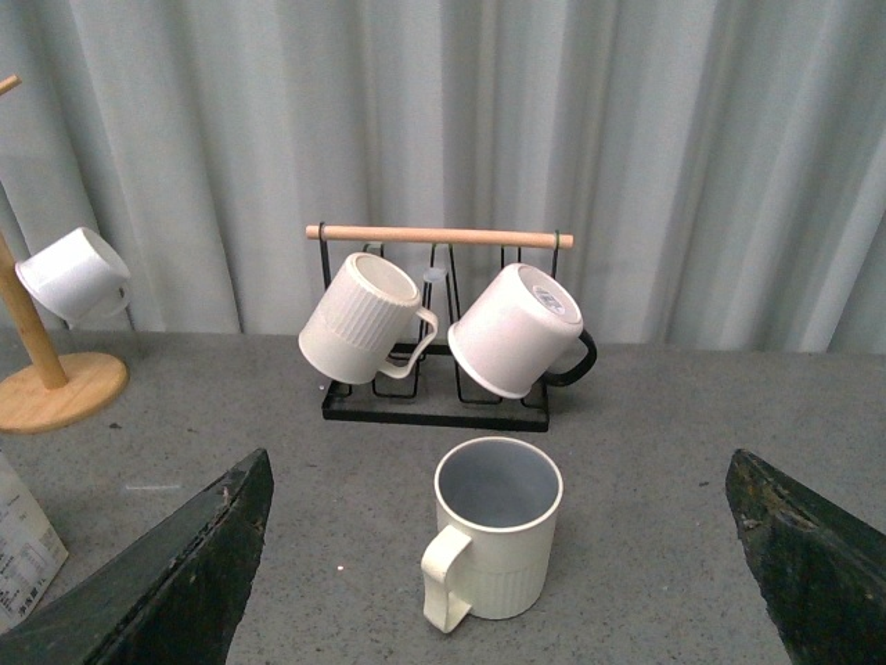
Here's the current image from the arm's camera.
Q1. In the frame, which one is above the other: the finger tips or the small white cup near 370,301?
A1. The small white cup near 370,301.

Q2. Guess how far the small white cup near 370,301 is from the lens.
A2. ~46.1 cm.

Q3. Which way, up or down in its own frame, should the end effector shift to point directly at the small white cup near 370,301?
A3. Down.

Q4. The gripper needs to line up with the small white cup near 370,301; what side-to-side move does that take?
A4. Left: 7.0 cm.

